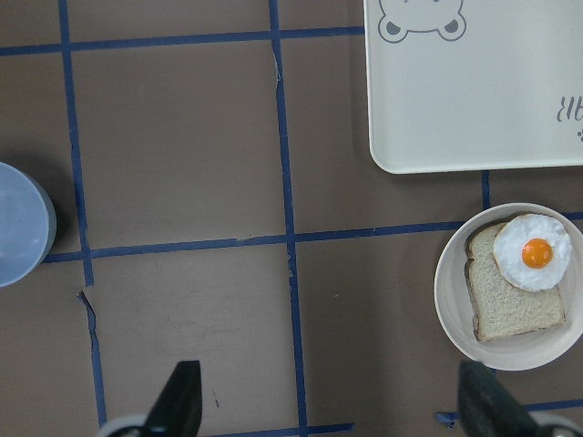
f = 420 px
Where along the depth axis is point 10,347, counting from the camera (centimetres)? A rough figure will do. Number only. 50
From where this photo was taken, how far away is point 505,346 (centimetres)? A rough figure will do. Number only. 51
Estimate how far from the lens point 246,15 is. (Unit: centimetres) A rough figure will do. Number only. 49
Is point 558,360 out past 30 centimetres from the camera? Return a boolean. True
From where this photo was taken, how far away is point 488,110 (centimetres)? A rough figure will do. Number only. 51
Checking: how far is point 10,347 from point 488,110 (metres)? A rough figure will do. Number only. 0.63
